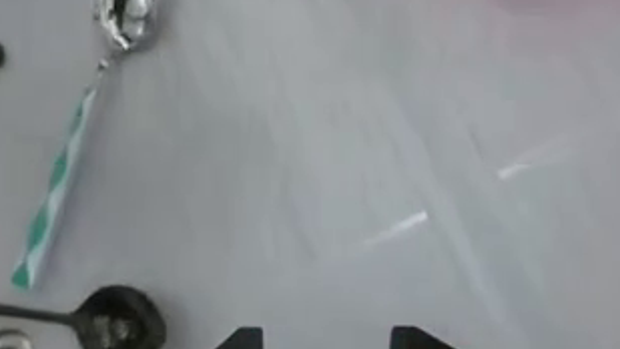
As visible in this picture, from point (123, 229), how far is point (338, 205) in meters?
0.120

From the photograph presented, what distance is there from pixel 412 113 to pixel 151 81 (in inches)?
5.85

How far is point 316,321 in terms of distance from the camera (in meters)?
0.323

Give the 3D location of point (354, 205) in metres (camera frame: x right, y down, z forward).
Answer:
(0.022, 0.017, 0.337)

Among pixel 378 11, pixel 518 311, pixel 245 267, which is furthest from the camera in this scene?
pixel 378 11

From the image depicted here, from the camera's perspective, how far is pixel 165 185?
356mm

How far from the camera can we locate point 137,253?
348mm

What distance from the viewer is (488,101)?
1.119 feet

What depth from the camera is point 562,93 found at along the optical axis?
0.336 metres

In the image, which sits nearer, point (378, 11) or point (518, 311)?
point (518, 311)

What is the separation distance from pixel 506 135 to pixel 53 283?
255mm

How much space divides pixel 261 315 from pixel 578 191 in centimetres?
16.7

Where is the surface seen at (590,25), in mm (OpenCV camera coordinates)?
(140, -74, 344)

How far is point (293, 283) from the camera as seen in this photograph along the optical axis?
0.330 meters

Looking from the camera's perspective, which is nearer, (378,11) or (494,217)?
(494,217)

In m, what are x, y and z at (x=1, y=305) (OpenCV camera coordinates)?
(-0.176, 0.074, 0.351)

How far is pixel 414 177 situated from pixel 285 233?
7.2 centimetres

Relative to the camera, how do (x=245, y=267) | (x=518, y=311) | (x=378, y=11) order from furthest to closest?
1. (x=378, y=11)
2. (x=245, y=267)
3. (x=518, y=311)

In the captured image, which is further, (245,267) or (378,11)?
(378,11)

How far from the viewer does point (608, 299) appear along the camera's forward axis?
1.005ft

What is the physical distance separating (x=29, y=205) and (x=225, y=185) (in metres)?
0.119

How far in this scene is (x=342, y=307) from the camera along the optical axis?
324 mm

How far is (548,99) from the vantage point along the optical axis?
337mm
